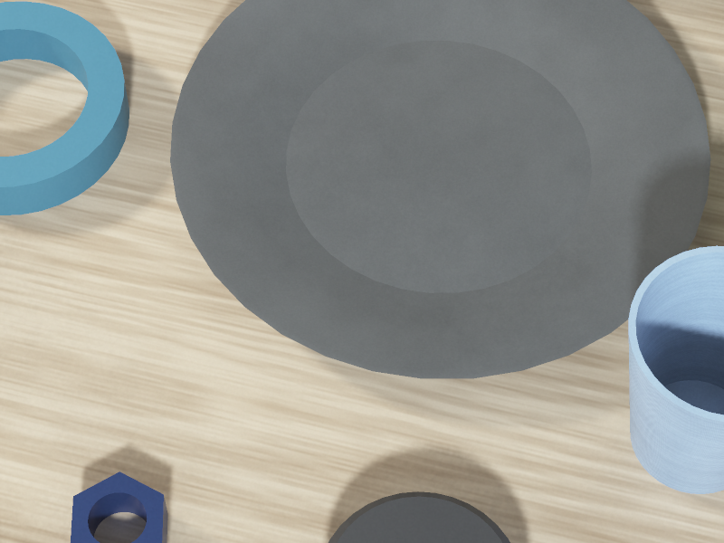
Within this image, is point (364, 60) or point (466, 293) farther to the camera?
point (364, 60)

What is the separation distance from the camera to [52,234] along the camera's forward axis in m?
0.896

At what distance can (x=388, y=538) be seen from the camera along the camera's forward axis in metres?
0.779

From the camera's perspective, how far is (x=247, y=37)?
93.5 centimetres

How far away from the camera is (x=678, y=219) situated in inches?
34.58

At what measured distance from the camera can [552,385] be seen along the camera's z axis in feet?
2.805

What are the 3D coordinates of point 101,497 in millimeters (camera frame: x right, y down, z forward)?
(-110, 96, 804)

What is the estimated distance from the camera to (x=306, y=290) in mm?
866

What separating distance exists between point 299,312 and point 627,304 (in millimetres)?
148

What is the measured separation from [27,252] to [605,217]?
0.273 metres

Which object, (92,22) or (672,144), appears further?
(92,22)

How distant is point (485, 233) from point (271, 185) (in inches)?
4.12

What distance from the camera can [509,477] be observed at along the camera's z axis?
0.831 m

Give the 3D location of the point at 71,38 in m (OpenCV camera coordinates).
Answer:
(-0.142, -0.114, 0.926)

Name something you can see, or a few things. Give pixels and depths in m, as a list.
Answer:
- plate (439, 174): 0.909 m

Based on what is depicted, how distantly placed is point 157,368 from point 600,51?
272mm

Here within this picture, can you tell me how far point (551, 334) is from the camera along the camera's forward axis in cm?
84.9
